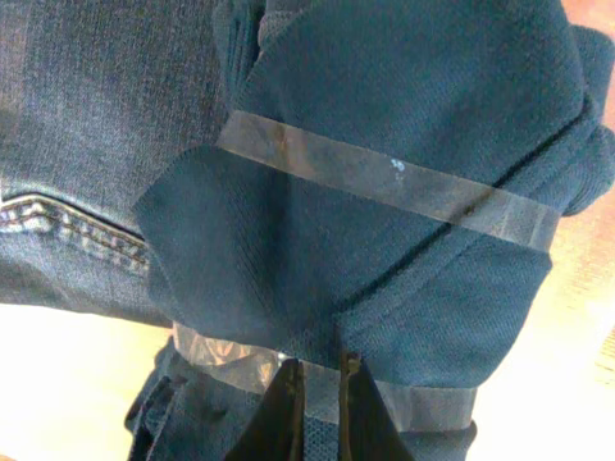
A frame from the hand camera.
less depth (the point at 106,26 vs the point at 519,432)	the point at 106,26
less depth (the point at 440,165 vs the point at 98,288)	the point at 440,165
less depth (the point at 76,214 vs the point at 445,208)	the point at 445,208
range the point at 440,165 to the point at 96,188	12.8 centimeters
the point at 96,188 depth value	16.2 centimeters
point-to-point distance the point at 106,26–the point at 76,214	7.3 centimeters
